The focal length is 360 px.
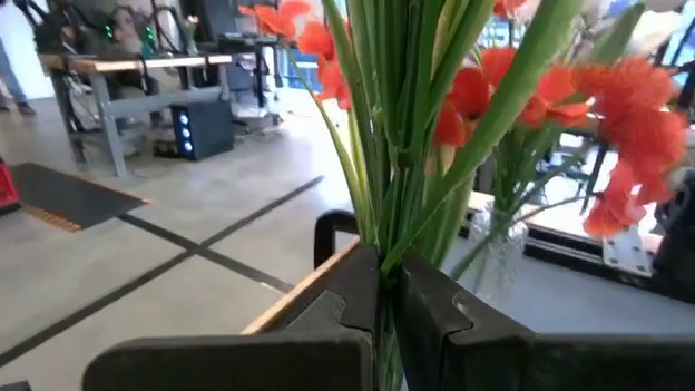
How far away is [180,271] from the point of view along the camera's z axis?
180.2 cm

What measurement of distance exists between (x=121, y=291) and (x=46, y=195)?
1.485 m

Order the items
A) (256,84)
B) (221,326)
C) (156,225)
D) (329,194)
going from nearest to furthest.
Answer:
(221,326)
(156,225)
(329,194)
(256,84)

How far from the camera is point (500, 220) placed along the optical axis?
33.5 centimetres

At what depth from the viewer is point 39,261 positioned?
1.856m

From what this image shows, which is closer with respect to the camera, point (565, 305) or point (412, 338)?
point (412, 338)

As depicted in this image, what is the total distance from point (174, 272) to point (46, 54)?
2491 millimetres

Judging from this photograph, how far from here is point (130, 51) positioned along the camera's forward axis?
302.5 centimetres

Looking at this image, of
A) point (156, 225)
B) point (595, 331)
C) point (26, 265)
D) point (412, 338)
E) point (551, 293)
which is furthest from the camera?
point (156, 225)

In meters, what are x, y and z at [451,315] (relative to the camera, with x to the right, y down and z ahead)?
(0.019, 0.021, 0.063)

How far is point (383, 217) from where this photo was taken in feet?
0.332

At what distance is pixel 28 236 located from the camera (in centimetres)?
207.7

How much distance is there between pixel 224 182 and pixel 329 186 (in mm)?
819

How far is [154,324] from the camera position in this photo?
1471 mm

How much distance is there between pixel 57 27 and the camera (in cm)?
289.5

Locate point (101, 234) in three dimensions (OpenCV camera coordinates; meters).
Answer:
(-1.431, 0.227, 2.099)

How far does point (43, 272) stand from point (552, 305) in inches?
87.72

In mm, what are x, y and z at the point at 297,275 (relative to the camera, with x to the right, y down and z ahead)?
(-246, 399, 1792)

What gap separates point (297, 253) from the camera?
77.43 inches

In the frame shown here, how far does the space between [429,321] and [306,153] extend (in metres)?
3.444

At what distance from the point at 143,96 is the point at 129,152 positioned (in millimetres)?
587

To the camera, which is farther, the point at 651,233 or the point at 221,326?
the point at 221,326
